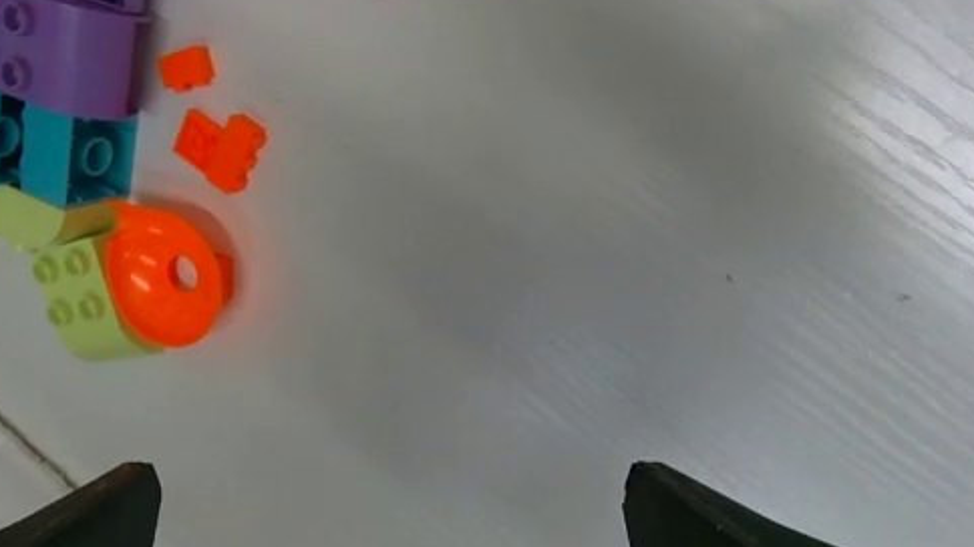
The left/right gap between the gripper fingers and the yellow-green brick at (93,318) measures 105 mm left.
Counting only the direction the gripper points, the yellow-green brick at (93,318) is ahead of the jaw tips by 116 mm.
